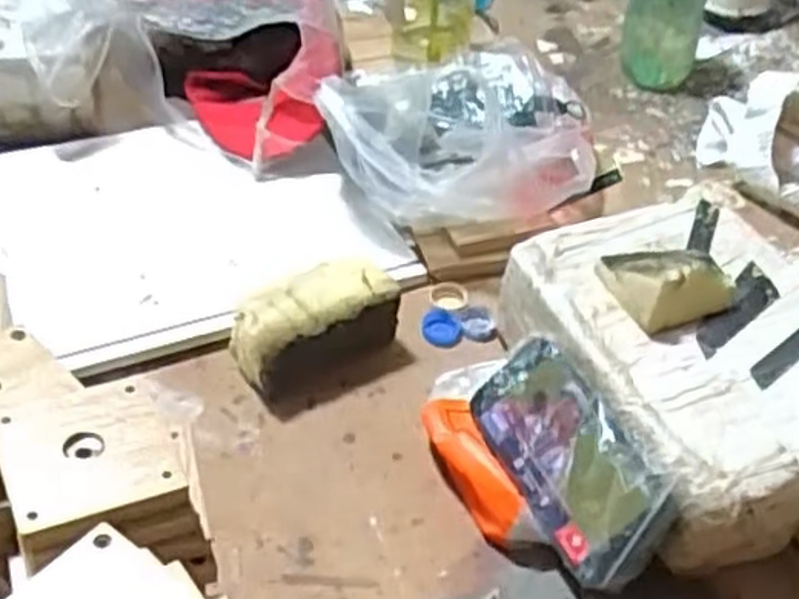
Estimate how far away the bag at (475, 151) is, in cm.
86.5
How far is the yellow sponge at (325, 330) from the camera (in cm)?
74.0
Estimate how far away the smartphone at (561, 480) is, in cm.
64.7
